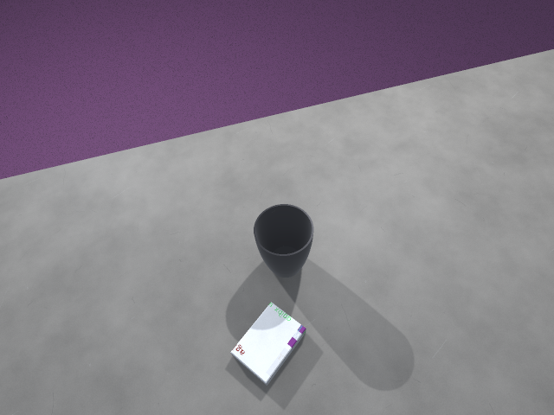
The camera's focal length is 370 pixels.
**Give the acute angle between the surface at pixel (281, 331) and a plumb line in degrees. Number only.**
90

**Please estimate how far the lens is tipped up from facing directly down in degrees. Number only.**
34

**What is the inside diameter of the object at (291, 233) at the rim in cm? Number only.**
4.9

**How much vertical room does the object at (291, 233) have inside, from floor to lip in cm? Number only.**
6.4

